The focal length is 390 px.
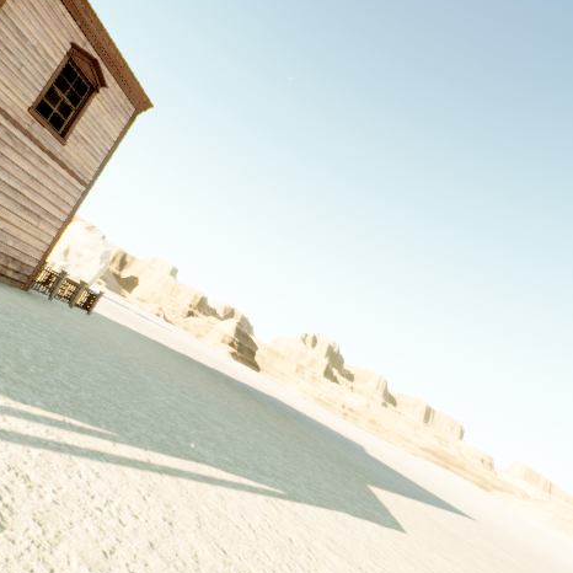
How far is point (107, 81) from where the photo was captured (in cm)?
1167

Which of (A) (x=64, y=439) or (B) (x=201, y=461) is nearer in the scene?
(A) (x=64, y=439)

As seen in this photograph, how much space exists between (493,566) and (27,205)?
14021 millimetres

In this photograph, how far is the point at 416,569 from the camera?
4.57m

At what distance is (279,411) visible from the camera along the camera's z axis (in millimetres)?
17372

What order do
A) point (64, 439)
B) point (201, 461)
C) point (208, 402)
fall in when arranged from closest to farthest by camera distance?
point (64, 439) < point (201, 461) < point (208, 402)

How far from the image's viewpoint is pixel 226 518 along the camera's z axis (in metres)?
3.20

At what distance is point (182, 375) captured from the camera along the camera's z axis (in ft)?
37.7

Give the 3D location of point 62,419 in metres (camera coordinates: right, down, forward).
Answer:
(-2.07, 1.24, 3.46)

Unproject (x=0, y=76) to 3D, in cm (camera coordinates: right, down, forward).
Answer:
(-642, -462, 914)

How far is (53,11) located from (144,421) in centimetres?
1012

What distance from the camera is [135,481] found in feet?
9.84

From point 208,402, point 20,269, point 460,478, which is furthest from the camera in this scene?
point 460,478

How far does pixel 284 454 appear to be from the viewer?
7573 millimetres

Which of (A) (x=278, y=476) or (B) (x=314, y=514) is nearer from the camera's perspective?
(B) (x=314, y=514)

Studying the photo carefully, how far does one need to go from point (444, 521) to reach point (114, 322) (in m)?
15.0

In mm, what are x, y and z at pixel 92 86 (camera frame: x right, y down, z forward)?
(-5362, -5420, 11300)

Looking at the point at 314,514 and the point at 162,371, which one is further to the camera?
the point at 162,371

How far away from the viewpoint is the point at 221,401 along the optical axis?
10418 mm

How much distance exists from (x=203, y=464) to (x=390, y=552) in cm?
267

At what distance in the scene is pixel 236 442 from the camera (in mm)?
6385

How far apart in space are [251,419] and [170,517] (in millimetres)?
7405

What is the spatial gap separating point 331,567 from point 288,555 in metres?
0.51
